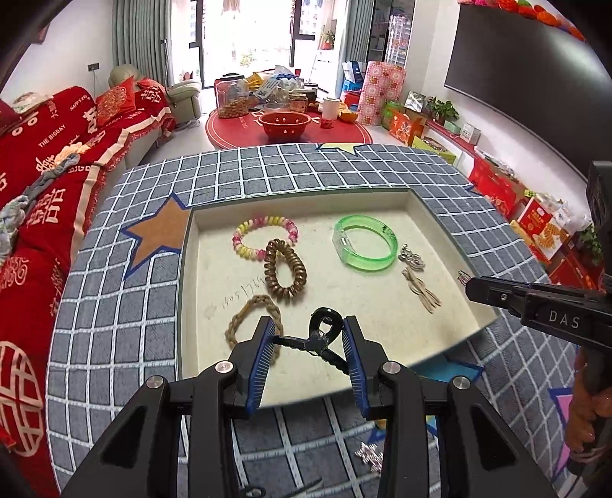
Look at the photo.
Which one is less deep in the scene, the beige clip located at (421,289) or point (364,204)?
beige clip located at (421,289)
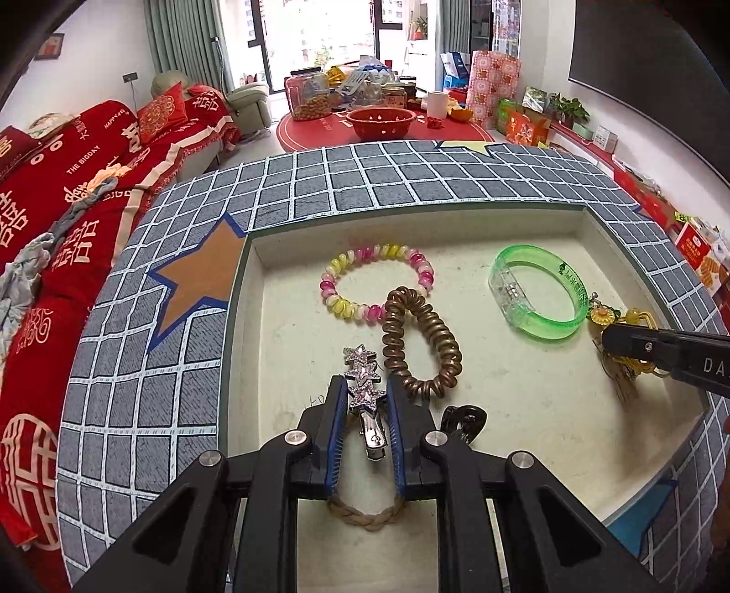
Which one is less deep in the scene, the tray located at (456,219) or point (424,435)?
point (424,435)
